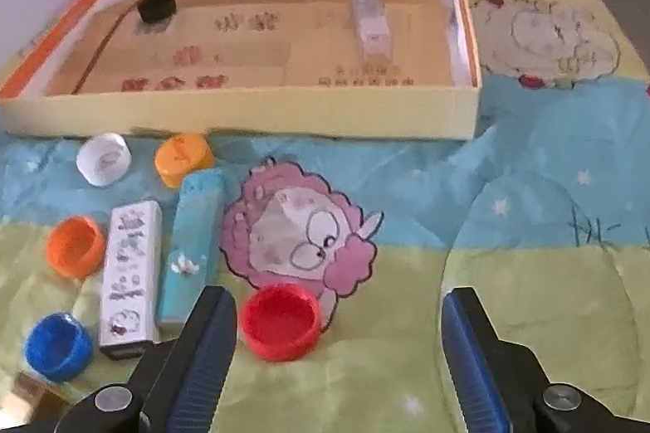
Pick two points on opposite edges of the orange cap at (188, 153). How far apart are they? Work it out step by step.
Physical size: about 2.9 cm
Edges: (158, 173), (206, 142)
Size in pixels = sqrt((206 - 158)^2 + (173 - 142)^2) = 57 px
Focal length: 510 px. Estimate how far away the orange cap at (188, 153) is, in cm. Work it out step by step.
Depth = focal length * physical size / size in pixels = 510 * 2.9 / 57 = 25.9 cm
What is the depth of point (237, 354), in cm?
18.5
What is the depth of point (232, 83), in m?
0.306
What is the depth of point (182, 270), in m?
0.204
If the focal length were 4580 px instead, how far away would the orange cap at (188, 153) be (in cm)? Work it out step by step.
Depth = focal length * physical size / size in pixels = 4580 * 2.9 / 57 = 233.0 cm
